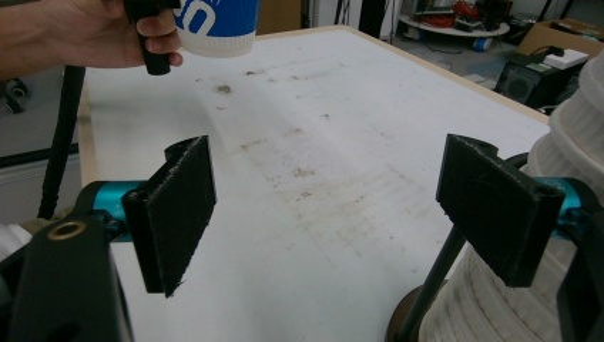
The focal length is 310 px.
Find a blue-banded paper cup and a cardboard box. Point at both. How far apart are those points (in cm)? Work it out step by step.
Blue-banded paper cup: at (214, 22), depth ≈ 21.4 cm
Cardboard box: at (567, 33), depth ≈ 204.7 cm
Offset in the image plane ≈ 199.8 cm
Depth offset = 204.7 − 21.4 = 183.3 cm
Straight-line distance = √(offset in the image plane² + depth offset²) = √(199.8² + 183.3²) = 271.1 cm
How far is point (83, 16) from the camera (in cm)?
27.7
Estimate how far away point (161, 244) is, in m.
0.07
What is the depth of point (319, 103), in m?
0.42
